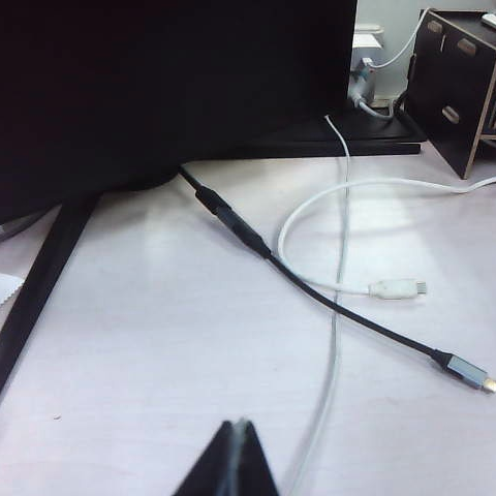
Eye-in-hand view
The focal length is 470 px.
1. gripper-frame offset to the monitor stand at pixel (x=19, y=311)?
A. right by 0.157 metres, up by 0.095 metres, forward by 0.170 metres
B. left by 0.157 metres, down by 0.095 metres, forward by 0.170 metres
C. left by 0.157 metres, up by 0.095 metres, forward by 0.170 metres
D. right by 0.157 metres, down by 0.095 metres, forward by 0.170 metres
B.
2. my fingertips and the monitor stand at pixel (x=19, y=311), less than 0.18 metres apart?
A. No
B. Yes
A.
